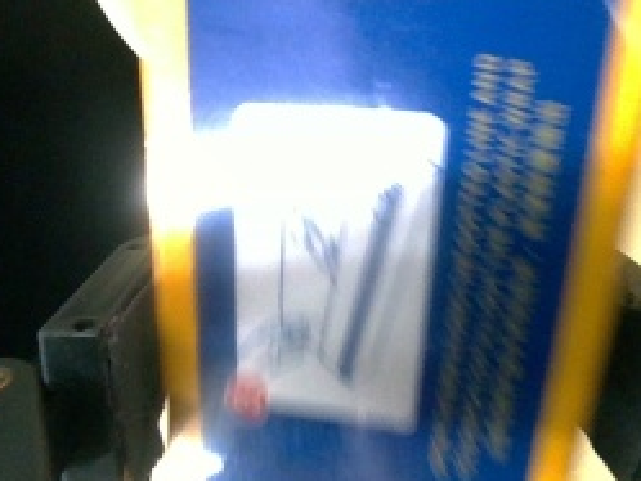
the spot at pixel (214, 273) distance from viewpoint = 3.0 in
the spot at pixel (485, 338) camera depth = 2.8 in
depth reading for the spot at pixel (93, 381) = 2.7 in
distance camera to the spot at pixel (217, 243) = 2.9 in
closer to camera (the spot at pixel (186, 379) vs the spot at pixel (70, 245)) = the spot at pixel (186, 379)
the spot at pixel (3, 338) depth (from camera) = 31.9 in
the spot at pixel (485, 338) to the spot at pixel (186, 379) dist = 1.6 in
